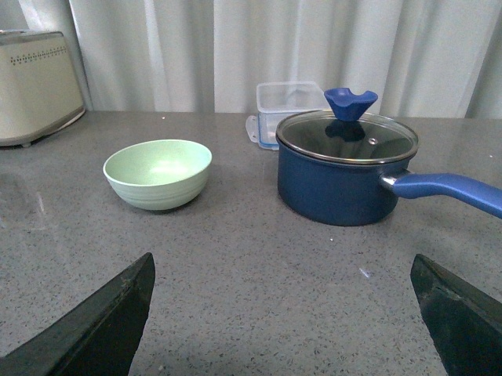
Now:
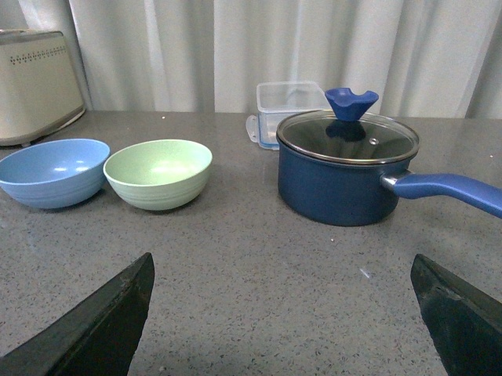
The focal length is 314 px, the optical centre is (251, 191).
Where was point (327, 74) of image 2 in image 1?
[327, 74]
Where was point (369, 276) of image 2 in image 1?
[368, 276]
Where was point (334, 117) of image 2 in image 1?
[333, 117]
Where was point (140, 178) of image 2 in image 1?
[139, 178]
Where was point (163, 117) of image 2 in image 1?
[163, 118]
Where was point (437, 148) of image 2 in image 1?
[436, 148]
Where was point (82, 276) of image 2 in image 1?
[82, 276]
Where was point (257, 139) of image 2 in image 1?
[257, 139]
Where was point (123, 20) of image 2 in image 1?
[123, 21]
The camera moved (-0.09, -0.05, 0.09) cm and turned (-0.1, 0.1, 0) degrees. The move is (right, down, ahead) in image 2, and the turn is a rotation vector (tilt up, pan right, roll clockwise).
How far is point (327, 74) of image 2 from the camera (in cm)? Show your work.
Same point in image 1: (327, 74)
Lens distortion: small
Corrected for the turn = (327, 74) rotated by (0.1, -0.1, 0) degrees = (326, 73)
Disparity in x = 326 − 327 = -1 px, too small to triangulate
Depth ≈ 69.6 cm
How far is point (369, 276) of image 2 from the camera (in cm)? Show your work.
Same point in image 1: (368, 276)
Lens distortion: small
Corrected for the turn = (368, 276) rotated by (0.1, -0.1, 0) degrees = (367, 275)
Disparity in x = 367 − 369 = -2 px, too small to triangulate
Depth ≈ 29.6 cm
